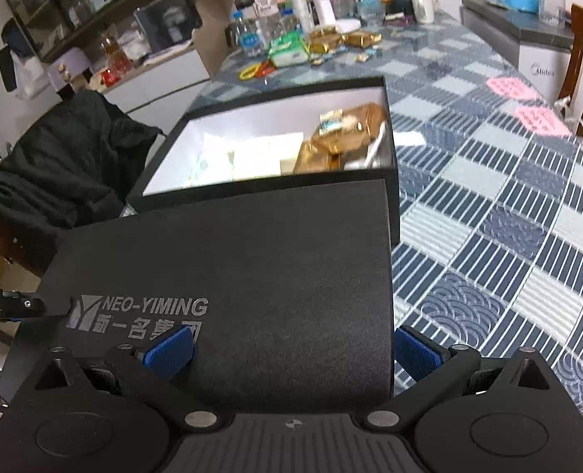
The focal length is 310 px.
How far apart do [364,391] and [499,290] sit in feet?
0.867

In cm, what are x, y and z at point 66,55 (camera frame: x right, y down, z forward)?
(-115.7, -95.9, 107.6)

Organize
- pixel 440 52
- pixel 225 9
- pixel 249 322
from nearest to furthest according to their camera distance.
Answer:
pixel 249 322, pixel 440 52, pixel 225 9

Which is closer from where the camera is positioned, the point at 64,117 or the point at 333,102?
the point at 333,102

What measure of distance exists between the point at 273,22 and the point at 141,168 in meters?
0.643

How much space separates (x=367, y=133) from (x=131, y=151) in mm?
679

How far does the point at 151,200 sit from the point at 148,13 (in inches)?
46.19

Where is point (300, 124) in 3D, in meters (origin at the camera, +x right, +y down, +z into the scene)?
(0.014, -0.178, 0.470)

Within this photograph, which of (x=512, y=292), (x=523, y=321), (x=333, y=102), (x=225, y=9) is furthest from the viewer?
(x=225, y=9)

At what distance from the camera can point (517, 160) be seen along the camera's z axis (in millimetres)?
375

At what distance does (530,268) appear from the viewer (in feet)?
0.912

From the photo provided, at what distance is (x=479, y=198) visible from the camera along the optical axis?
14.02 inches

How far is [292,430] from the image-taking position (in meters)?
0.050

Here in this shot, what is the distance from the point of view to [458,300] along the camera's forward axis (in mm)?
289

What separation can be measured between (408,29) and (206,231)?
105.6 cm

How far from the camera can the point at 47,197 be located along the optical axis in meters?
0.569

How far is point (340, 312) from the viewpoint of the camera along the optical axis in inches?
5.01

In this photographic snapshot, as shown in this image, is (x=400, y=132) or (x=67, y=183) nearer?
(x=400, y=132)

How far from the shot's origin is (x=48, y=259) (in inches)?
21.15

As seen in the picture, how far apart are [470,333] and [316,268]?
223 mm

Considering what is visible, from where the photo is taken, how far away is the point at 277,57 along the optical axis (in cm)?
76.9

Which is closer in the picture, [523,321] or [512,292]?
[523,321]

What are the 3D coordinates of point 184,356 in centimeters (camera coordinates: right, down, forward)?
(-4.6, 5.1, 12.2)
